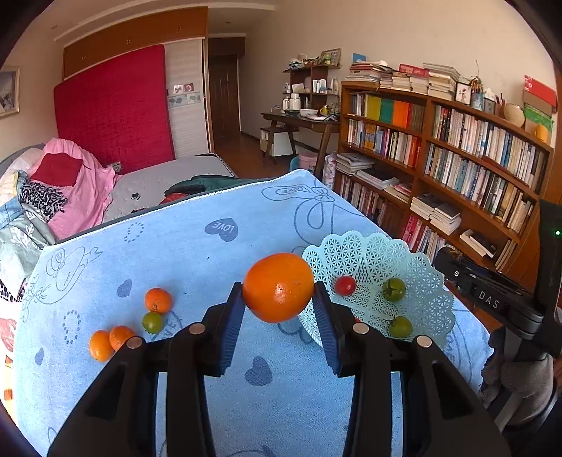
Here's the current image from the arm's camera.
Question: How far are the spot at pixel (263,253) and the spot at pixel (279,174) from each other? (Unit: m)
Answer: Approx. 2.35m.

Question: Compute the depth of the spot at pixel (189,218) in camera coordinates. (Unit: m)
Answer: Approx. 0.44m.

Question: What depth does the camera see the spot at pixel (383,310) at? (Unit: m)
Answer: Approx. 0.26m.

Question: Which is at less depth: the spot at pixel (200,157) or the spot at pixel (263,253)?
Answer: The spot at pixel (263,253).

Question: Tell me the distance from the viewpoint to the spot at pixel (233,151). (Unit: m)
Answer: Approx. 3.56m.

Question: Work out which of the spot at pixel (256,76) and the spot at pixel (279,174) is closer to the camera.
Answer: The spot at pixel (279,174).

